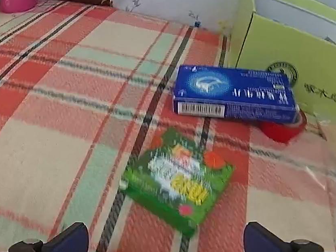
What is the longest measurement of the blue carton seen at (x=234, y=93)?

11.1 centimetres

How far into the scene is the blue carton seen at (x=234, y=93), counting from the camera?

25.8 centimetres

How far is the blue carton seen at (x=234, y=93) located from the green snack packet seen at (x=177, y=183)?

10.7 centimetres

